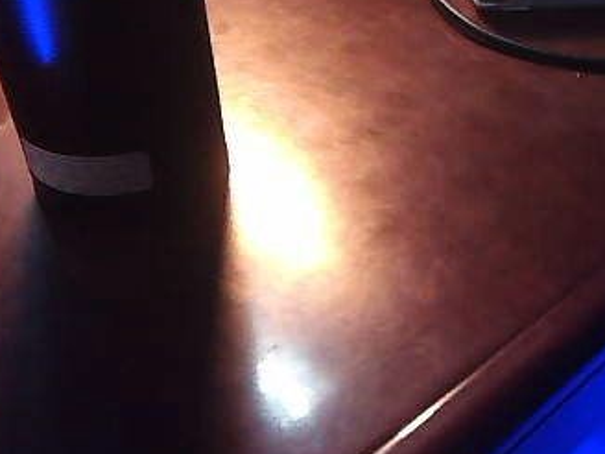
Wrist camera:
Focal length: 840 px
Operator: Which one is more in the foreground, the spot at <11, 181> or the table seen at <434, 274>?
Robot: The table seen at <434, 274>
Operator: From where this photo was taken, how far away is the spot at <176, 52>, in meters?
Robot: 0.264m
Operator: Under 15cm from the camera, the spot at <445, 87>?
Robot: Nope
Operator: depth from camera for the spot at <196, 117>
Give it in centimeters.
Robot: 28.1cm
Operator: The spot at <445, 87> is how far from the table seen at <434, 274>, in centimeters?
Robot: 11.3cm
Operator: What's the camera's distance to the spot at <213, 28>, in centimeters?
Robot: 39.6cm
